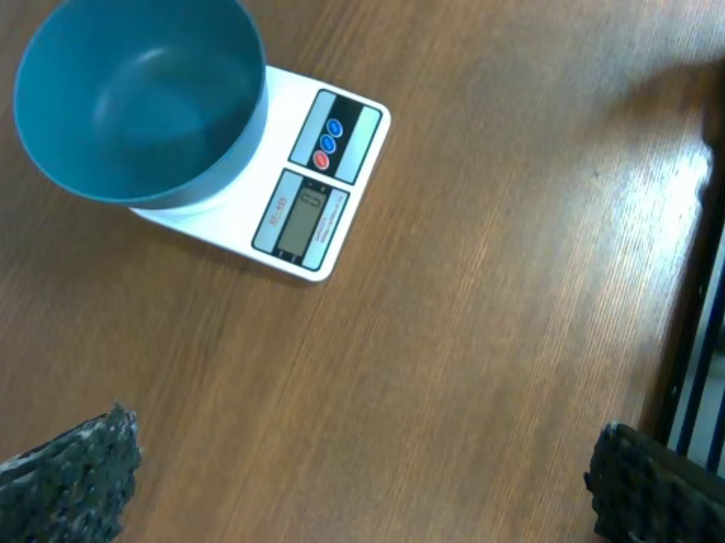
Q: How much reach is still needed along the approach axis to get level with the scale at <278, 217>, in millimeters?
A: Approx. 283 mm
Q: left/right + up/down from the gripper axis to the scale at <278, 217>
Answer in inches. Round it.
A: 3 in left; 2 in down
